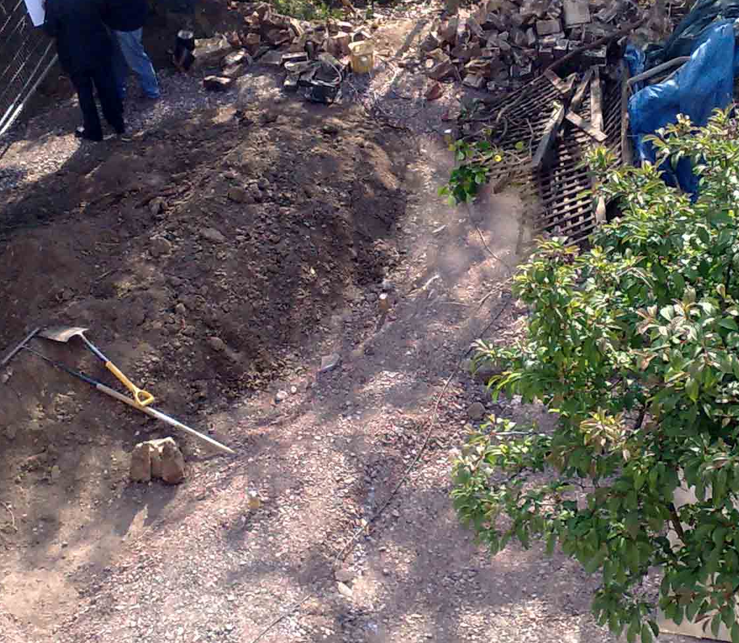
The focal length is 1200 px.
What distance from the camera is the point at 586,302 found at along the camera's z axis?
448 centimetres

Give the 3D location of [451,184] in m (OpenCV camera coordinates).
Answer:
(0.70, -1.17, 10.22)

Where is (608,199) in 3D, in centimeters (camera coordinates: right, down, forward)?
(113, -58, 567)

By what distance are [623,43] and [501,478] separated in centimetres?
515

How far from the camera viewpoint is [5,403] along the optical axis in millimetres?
7905

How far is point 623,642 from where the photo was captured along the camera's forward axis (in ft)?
21.2

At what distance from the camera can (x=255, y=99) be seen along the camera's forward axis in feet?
37.5

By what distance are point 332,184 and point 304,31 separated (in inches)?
112

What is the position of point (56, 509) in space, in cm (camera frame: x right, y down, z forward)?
(-198, 118, 754)

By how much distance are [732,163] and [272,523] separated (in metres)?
3.70

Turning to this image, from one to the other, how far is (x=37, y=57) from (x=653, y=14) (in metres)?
6.02

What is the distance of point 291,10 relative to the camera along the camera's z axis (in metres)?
12.8

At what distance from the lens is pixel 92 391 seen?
817cm

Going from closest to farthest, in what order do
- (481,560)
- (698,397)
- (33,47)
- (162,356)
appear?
(698,397) → (481,560) → (162,356) → (33,47)

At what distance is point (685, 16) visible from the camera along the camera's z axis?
11140mm

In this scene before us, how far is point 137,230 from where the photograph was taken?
9.36 meters

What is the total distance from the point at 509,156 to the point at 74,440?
465 centimetres

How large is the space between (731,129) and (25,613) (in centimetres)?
464

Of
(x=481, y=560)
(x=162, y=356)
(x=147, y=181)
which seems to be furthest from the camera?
(x=147, y=181)

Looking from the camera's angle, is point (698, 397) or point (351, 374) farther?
point (351, 374)

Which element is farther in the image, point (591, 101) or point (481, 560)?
point (591, 101)

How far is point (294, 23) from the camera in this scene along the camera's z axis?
12188 millimetres
